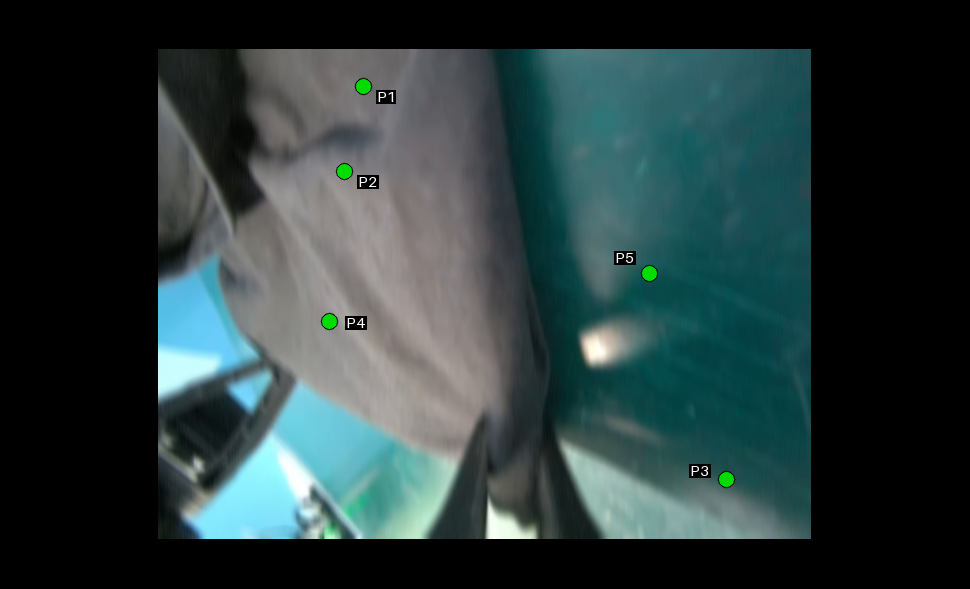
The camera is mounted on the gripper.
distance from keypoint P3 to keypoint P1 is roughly 12.7 cm
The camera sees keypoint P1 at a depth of 6.7 cm.
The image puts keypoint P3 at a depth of 6.5 cm.
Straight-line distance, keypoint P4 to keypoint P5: 11.8 cm.
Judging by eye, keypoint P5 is 6.0 cm from the camera.
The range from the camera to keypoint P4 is 11.8 cm.
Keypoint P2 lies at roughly 7.3 cm from the camera.
